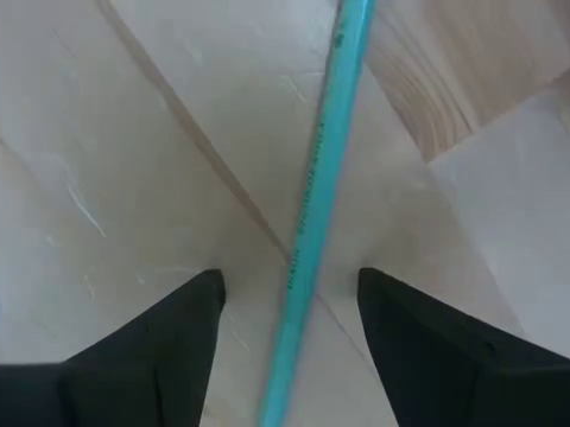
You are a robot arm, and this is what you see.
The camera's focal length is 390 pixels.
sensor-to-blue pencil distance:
3.8 inches
